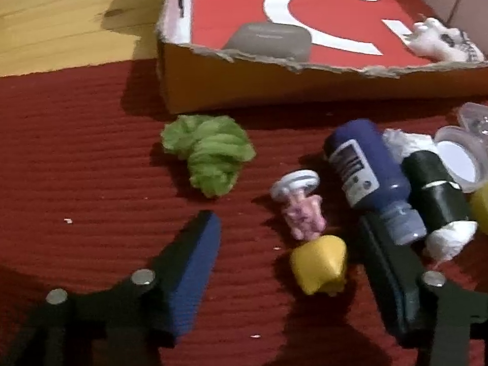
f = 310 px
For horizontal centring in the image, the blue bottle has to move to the left.
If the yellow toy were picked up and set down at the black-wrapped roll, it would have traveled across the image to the right.
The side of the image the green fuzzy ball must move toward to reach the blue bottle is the right.
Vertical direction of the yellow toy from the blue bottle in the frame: down
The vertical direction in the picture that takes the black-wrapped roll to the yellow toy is down.
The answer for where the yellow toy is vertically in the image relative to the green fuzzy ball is down.
